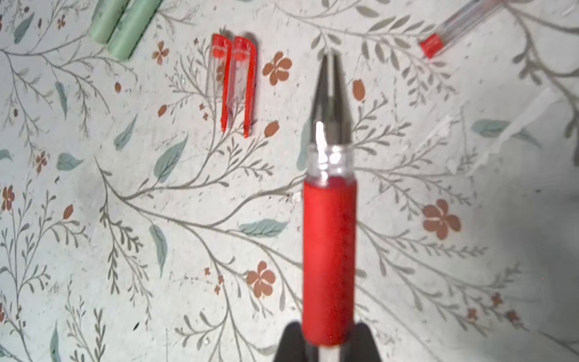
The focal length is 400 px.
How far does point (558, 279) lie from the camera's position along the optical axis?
128 millimetres

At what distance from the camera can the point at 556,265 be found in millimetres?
128

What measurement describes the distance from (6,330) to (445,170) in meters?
0.312

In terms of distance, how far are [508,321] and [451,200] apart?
1.64 inches

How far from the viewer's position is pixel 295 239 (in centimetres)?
18.6

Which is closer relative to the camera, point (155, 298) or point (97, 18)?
point (155, 298)

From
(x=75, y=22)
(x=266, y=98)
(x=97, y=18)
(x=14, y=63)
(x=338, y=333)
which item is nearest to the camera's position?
(x=338, y=333)

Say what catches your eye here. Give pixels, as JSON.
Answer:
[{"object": "red-grip pen", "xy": [328, 259]}]

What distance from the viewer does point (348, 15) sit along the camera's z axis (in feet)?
0.583

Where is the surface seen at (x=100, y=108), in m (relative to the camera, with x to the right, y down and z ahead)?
(-0.124, -0.047, 0.278)

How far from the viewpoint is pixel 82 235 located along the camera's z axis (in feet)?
0.899

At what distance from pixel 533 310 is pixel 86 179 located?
26.1 cm

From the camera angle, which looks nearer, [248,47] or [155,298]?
[248,47]

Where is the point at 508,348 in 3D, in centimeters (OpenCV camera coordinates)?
(7.5, 5.2, 13.5)

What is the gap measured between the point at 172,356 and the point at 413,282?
0.132 metres

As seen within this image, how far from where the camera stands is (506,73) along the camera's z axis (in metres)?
0.138

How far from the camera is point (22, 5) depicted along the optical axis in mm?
358

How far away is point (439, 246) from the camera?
15.0 centimetres
